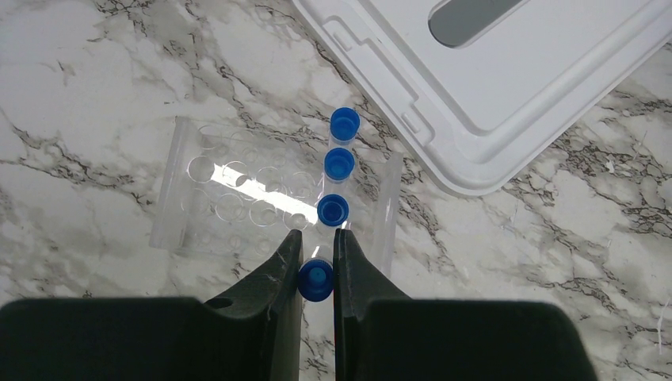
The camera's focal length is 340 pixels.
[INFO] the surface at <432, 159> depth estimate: 23.2 cm.
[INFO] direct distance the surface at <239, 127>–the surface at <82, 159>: 10.2 cm.
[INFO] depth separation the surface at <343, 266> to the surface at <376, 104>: 13.9 cm.
